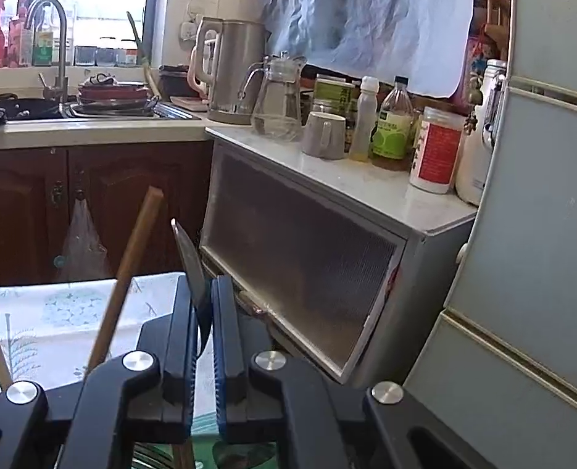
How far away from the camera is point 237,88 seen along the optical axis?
926mm

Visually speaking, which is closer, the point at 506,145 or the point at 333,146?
the point at 506,145

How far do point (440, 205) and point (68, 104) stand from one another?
3.247 ft

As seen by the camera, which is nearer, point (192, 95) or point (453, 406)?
point (453, 406)

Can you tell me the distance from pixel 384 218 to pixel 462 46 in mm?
373

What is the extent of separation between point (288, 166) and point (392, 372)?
397 mm

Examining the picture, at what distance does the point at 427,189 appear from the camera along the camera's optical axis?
0.646m

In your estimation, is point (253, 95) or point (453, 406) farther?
point (253, 95)

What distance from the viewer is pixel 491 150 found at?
1.783ft

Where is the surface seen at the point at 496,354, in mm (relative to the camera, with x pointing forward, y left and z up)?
(421, -274, -159)

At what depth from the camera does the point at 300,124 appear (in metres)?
0.865

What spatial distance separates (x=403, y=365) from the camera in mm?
578

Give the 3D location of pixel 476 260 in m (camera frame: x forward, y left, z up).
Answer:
(0.444, -0.243, -0.039)

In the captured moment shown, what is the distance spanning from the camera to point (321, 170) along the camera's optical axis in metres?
0.677

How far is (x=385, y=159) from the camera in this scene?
76.5cm

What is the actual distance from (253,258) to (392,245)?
35.7cm

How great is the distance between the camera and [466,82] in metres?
0.618

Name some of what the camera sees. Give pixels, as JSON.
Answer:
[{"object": "sink", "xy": [44, 112]}, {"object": "thin dark utensil handle", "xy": [189, 263]}]
